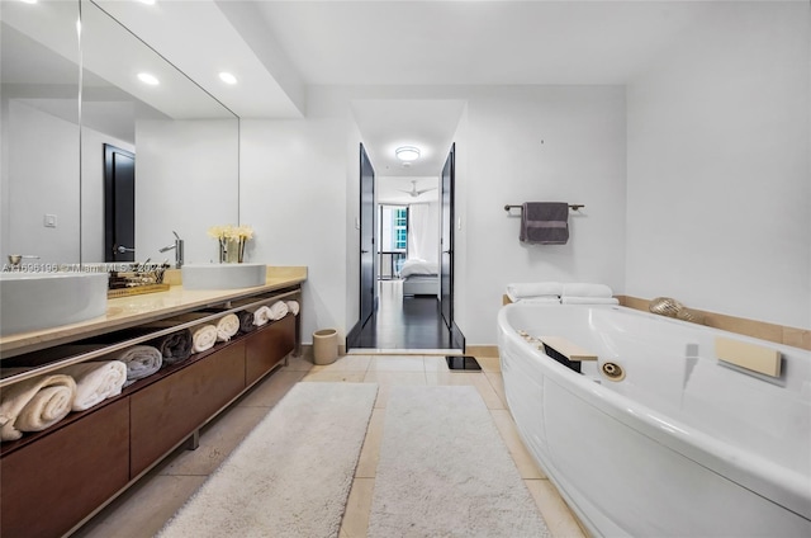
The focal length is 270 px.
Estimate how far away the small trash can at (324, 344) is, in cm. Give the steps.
Edge pixels: (325, 328), (325, 365)
Actual size ≈ 29.5 cm
Apparent size = 365 - 328 = 37 px
Distance from the camera = focal length * actual size / apparent size = 270 * 29.5 / 37 = 215.3 cm
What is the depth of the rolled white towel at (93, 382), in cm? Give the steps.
Edge pixels: (72, 410), (125, 365)
Actual size ≈ 21.4 cm
Apparent size = sqrt((125 - 72)^2 + (410 - 365)^2) = 70 px
Distance from the camera = focal length * actual size / apparent size = 270 * 21.4 / 70 = 82.5 cm
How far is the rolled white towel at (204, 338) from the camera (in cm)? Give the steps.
Edge pixels: (204, 325), (204, 351)
Actual size ≈ 12.3 cm
Apparent size = 351 - 325 = 26 px
Distance from the camera = focal length * actual size / apparent size = 270 * 12.3 / 26 = 127.7 cm
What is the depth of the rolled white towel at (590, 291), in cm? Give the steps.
Edge pixels: (561, 289), (612, 291)
Actual size ≈ 38.5 cm
Apparent size = sqrt((612 - 561)^2 + (291 - 289)^2) = 51 px
Distance from the camera = focal length * actual size / apparent size = 270 * 38.5 / 51 = 203.8 cm
